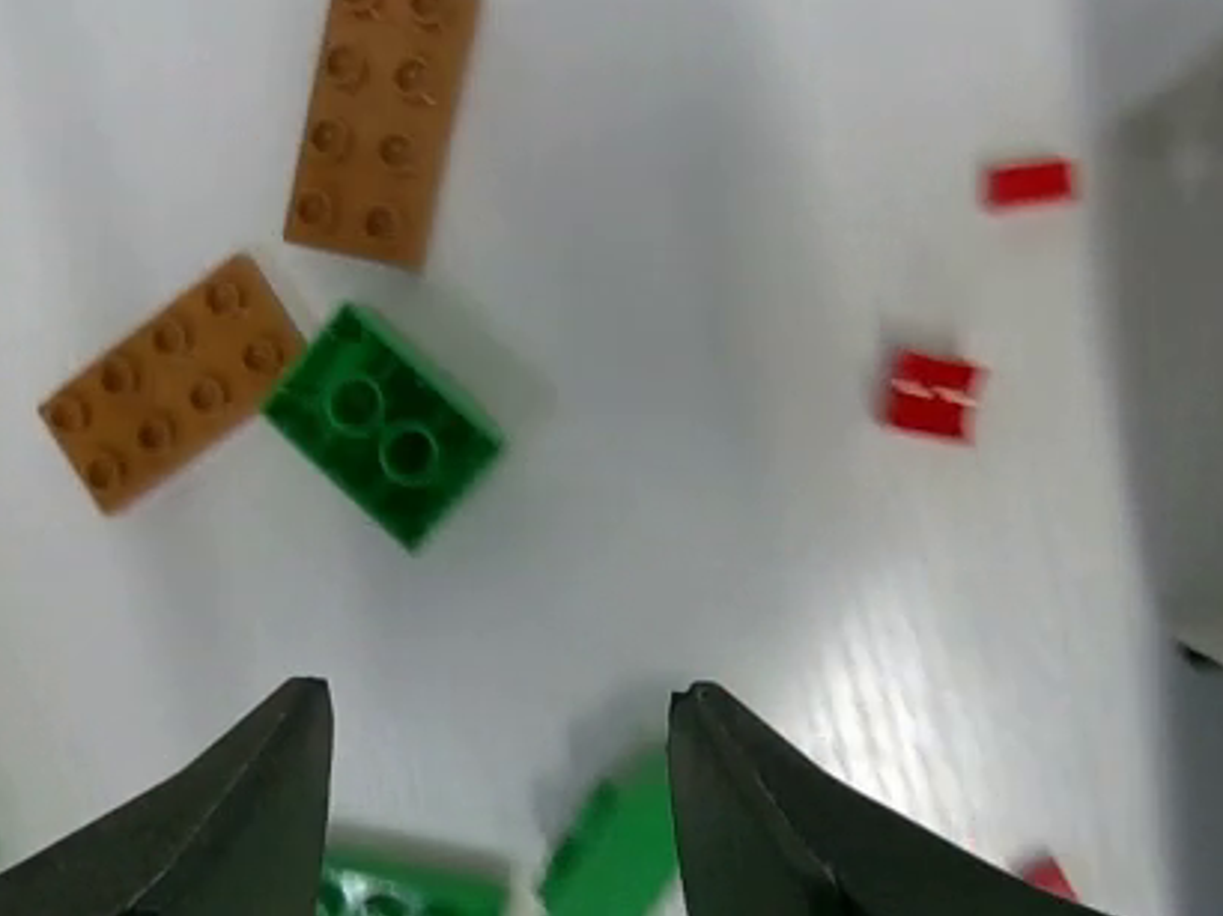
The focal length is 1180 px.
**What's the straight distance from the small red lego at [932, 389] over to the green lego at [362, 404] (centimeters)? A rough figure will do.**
approximately 12 cm

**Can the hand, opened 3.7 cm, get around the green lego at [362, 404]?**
no

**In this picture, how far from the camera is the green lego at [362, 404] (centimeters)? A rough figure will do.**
approximately 26 cm

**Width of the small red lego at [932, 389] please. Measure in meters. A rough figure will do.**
approximately 0.02 m

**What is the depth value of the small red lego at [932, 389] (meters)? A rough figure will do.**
approximately 0.24 m

